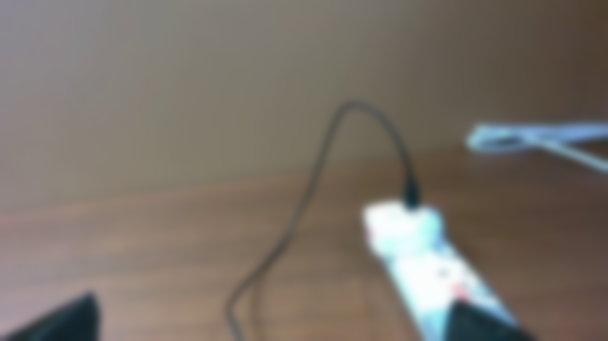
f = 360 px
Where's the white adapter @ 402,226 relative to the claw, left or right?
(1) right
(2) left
1
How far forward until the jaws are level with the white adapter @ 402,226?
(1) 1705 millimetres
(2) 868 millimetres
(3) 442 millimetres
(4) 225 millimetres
4
